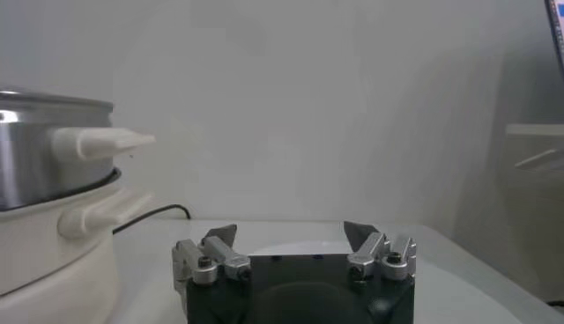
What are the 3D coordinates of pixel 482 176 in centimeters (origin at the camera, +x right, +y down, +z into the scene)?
(42.7, 2.0, 62.0)

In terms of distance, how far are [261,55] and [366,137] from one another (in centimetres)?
26.5

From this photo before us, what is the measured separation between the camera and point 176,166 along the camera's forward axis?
585mm

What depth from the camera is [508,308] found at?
13.22 inches

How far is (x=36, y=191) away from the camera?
0.200 meters

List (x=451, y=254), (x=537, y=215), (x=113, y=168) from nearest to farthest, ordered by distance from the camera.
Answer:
(x=113, y=168) → (x=451, y=254) → (x=537, y=215)

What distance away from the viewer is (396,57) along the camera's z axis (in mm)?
569

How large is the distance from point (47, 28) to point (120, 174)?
452 millimetres

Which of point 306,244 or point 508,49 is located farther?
point 508,49

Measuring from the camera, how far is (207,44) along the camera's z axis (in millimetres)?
547

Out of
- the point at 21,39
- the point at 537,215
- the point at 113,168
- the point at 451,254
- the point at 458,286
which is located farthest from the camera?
the point at 537,215

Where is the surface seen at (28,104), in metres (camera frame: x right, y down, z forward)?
(-0.171, -0.042, 0.193)

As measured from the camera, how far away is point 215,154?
23.03 inches

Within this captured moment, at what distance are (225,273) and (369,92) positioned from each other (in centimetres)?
51.5

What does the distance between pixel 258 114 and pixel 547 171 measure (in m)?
0.530

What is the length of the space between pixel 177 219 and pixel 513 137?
65.1 cm

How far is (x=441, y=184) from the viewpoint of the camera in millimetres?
619

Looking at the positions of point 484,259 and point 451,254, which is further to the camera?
point 484,259

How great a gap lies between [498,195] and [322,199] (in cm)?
38.9

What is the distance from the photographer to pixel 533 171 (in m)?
0.507

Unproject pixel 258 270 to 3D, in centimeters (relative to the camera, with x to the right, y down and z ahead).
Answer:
(-1.4, 5.5, 15.4)

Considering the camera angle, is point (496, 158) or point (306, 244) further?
point (496, 158)

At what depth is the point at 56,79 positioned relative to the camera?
0.555 metres
